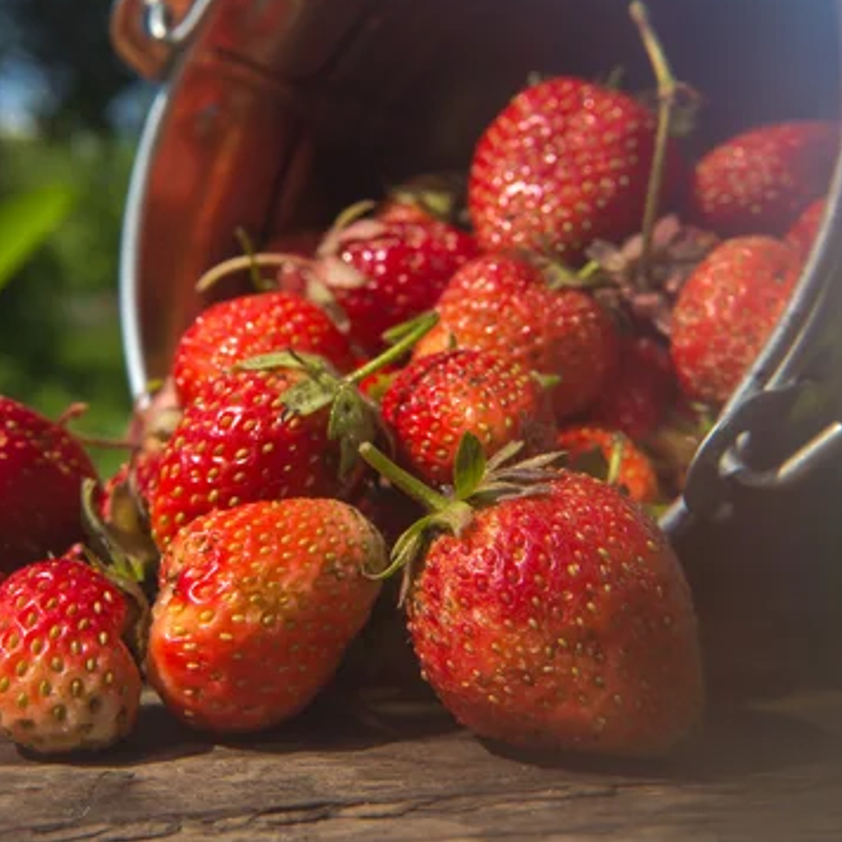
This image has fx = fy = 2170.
What gripper opening do I need for the strawberry at column 549, row 609? Use cm.
3.0 cm
What is the Euclidean distance between the strawberry at column 549, row 609 and the green strawberry stem at column 661, row 126? Use cm.
8.4 cm
What does the green strawberry stem at column 661, row 126 measure lengthwise? Use cm.
3.7 cm
Compute the depth of the strawberry pile at column 370, row 460 in camera coordinates. Use cm.
24.7 cm
Compute the real length of the strawberry at column 549, row 609. Use cm.
4.7 cm
